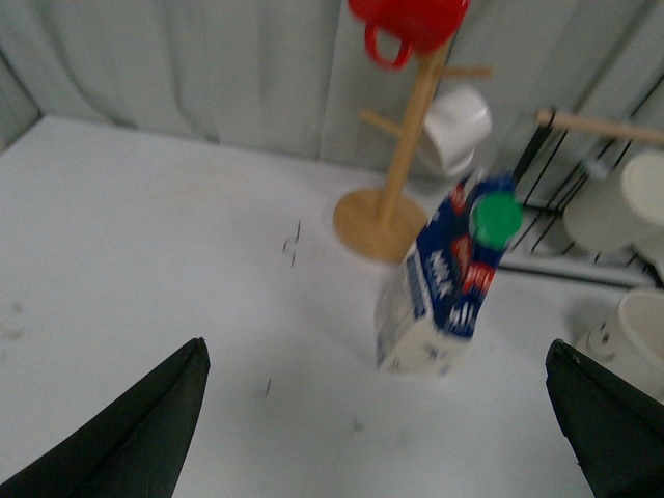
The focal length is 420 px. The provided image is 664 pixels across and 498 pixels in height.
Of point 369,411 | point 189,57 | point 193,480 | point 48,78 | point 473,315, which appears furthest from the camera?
point 48,78

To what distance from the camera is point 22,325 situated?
0.39 meters

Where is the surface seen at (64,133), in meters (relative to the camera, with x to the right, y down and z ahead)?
(-0.377, -0.173, 0.579)

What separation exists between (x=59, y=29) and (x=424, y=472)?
2.000 ft

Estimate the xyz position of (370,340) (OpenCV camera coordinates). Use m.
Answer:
(0.039, 0.086, 0.420)

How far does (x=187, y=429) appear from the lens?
8.9 cm

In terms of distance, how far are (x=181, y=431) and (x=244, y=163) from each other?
532 millimetres

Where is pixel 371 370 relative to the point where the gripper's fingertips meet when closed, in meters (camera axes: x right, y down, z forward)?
(0.030, 0.090, 0.297)

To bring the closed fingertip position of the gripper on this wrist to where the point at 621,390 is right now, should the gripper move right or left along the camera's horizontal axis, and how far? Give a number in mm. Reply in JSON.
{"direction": "right", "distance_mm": 48}

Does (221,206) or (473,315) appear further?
(221,206)

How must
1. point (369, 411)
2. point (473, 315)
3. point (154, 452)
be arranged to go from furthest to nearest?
point (369, 411) > point (473, 315) > point (154, 452)

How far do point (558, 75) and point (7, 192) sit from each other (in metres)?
0.65

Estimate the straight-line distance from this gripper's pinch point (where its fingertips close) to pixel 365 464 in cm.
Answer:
28.6

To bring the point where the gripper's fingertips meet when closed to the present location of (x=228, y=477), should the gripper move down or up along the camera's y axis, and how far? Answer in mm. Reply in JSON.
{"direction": "down", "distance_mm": 153}

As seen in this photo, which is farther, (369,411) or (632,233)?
(632,233)

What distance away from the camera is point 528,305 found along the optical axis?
1.565 ft

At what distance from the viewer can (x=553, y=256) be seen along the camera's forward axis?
52.8cm

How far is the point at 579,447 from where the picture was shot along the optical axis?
0.289 feet

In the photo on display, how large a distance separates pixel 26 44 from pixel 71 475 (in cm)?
61.2

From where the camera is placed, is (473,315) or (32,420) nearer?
(473,315)

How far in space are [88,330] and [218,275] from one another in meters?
0.13

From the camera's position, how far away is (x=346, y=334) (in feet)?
1.39

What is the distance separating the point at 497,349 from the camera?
1.415 ft

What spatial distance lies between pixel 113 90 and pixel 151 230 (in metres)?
0.21

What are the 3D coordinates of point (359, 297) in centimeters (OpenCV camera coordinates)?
(3.0, 4.6, 45.6)

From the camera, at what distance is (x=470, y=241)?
275 millimetres

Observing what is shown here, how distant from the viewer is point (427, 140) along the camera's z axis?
432 mm
